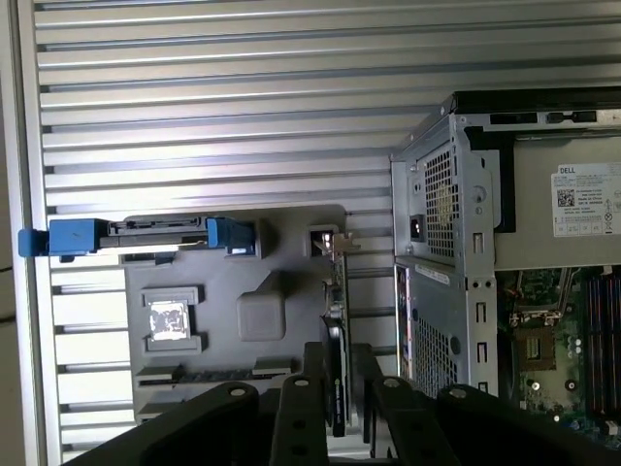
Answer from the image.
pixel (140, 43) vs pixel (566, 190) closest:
pixel (566, 190)
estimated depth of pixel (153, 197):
14.8 inches
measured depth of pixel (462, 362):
8.6 inches
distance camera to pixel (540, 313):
14.3 inches
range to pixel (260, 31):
14.6 inches
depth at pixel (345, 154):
14.8 inches
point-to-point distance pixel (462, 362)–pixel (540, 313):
7.8 inches
